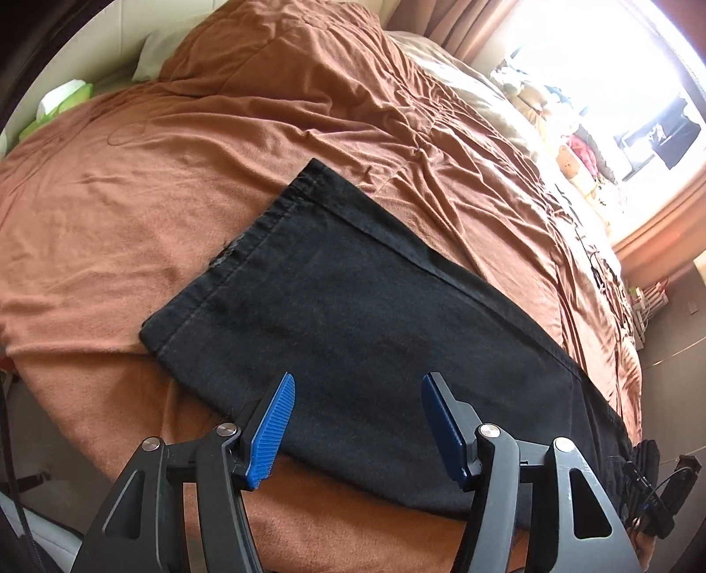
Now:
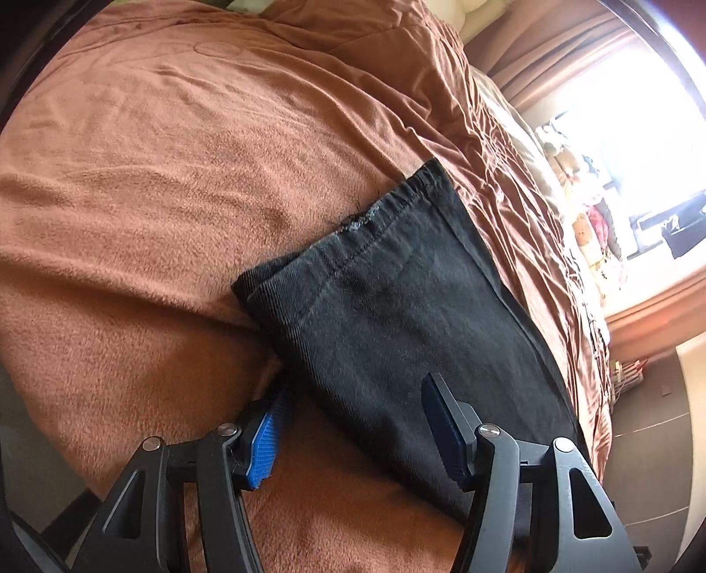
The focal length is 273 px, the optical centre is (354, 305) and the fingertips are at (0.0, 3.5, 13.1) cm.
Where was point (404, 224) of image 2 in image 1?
[277, 237]
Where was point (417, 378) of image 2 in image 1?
[282, 367]
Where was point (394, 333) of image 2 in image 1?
[254, 336]
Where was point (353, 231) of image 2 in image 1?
[216, 266]
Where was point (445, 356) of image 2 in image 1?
[315, 344]
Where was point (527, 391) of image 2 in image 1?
[469, 354]
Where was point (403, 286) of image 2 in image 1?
[260, 296]
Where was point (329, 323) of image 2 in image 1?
[193, 342]
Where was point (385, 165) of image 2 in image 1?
[269, 185]
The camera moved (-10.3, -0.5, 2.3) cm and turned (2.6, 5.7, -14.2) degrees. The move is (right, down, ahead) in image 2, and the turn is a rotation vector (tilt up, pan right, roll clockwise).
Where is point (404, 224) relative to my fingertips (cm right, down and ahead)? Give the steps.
In image 1: (277, 237)
Lens distortion: small
Corrected for the turn = (277, 237) rotated by (-2.6, -5.7, 14.2) degrees = (266, 228)
Shift in x = 266 − 404 = -138 px
Pixels from centre = 266 − 354 = -88 px
Depth = (focal length × move right − pixels from centre × move ahead) / shift = (273 × (-10.3) − (-88) × 2.3) / (-138) = (-2811.9 − (-202.4)) / (-138) = -2609.5 / (-138) = 18.9 cm
Right of the camera ≈ 3.7 cm
Down from the camera ≈ -5.9 cm
From the fingertips = (right, down, depth) − fingertips = (3.7, -5.9, 18.9) − (0.0, 3.5, 13.1) = (3.7, -9.4, 5.8) cm
Between the fingers? no
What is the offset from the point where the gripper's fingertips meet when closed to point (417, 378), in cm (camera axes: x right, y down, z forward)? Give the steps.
In image 1: (282, 367)
Lens distortion: small
Corrected for the turn = (282, 367) rotated by (-2.6, -5.7, 14.2) degrees = (236, 358)
Shift in x = 236 − 417 = -181 px
Pixels from centre = 236 − 354 = -118 px
Depth = (focal length × move right − pixels from centre × move ahead) / shift = (273 × (-10.3) − (-118) × 2.3) / (-181) = (-2811.9 − (-271.4)) / (-181) = -2540.5 / (-181) = 14.0 cm
Right of the camera ≈ 3.4 cm
Down from the camera ≈ 3.9 cm
From the fingertips = (right, down, depth) − fingertips = (3.4, 3.9, 14.0) − (0.0, 3.5, 13.1) = (3.4, 0.4, 0.9) cm
Between the fingers? maybe
